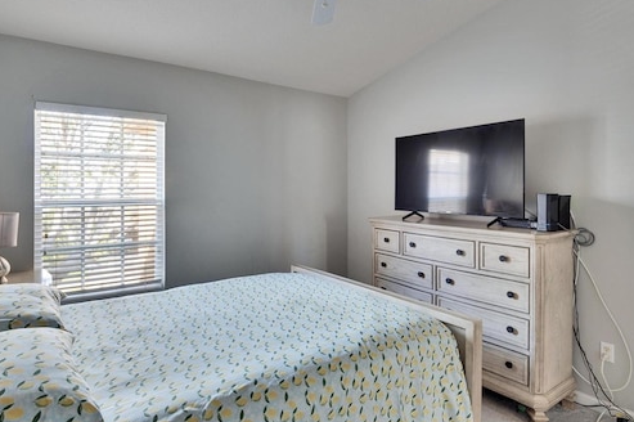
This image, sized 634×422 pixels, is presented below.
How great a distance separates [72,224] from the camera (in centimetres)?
286

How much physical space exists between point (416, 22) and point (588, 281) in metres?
2.32

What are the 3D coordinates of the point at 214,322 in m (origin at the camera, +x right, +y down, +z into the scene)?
(-0.50, 0.54, 1.83)

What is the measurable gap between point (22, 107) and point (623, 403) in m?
4.44

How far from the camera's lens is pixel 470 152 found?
269cm

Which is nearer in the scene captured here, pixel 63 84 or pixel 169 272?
pixel 63 84

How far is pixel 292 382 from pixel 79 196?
248 cm

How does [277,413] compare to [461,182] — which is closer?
[277,413]

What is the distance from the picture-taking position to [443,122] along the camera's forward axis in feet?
10.8

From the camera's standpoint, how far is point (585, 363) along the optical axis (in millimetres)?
2410

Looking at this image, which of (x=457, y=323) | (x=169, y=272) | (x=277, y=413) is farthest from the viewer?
(x=169, y=272)

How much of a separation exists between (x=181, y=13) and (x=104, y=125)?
1114mm

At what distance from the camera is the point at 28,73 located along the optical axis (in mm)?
2617

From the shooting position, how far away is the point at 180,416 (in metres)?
1.08

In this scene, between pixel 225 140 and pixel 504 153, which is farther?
pixel 225 140

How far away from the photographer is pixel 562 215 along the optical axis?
2.35m

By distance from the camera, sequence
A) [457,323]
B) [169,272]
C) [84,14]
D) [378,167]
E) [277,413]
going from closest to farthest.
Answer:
[277,413] < [457,323] < [84,14] < [169,272] < [378,167]

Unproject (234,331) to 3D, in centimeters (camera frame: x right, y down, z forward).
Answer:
(-38, 55, 171)

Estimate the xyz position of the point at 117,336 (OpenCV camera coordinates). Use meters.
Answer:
(-0.89, 0.56, 1.68)

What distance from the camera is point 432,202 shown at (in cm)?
299

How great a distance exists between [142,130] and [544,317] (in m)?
3.26

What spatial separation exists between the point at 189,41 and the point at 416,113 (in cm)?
213

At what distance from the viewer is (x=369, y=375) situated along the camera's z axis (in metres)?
1.45
